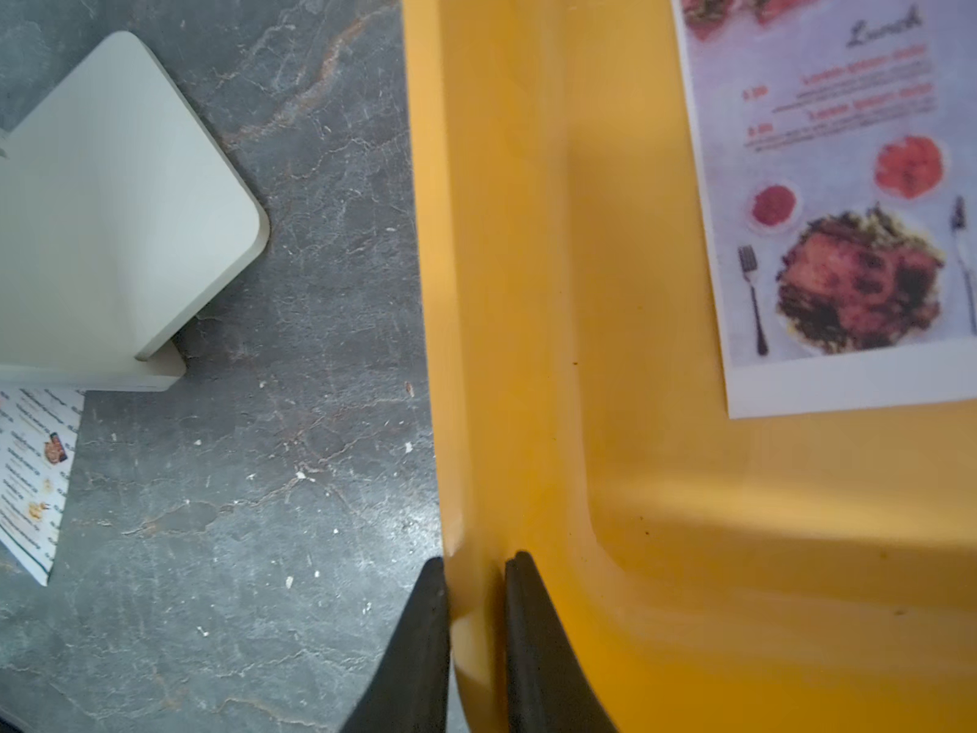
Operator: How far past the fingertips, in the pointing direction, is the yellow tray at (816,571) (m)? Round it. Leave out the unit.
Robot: 0.03
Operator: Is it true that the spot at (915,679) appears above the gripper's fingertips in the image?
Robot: no
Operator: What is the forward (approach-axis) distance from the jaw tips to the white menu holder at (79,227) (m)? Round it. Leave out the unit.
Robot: 0.17
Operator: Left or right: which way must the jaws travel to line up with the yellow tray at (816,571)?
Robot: right
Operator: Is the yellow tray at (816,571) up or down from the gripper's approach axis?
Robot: down
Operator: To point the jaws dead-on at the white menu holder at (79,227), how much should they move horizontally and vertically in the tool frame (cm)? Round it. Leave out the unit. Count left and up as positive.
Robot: +22, +5
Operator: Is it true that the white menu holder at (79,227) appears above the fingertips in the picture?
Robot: yes
